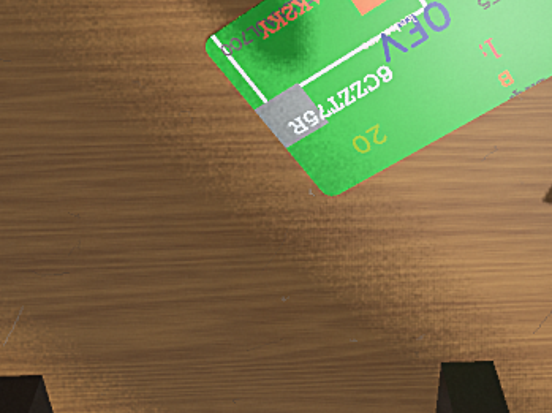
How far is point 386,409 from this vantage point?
0.245 m

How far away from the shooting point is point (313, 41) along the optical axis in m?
0.166

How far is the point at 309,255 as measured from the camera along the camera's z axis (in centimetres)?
20.6

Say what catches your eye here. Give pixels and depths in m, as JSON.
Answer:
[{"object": "card", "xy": [432, 13], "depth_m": 0.162}]

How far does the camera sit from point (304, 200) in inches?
7.65

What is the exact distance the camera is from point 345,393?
240mm

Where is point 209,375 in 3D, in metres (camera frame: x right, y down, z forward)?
(-0.021, 0.053, 0.235)

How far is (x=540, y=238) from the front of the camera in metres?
0.202

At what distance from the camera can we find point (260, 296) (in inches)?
8.46

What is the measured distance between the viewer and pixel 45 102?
177 millimetres

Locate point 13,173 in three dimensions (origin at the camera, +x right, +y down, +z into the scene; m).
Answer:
(-0.067, -0.009, 0.189)
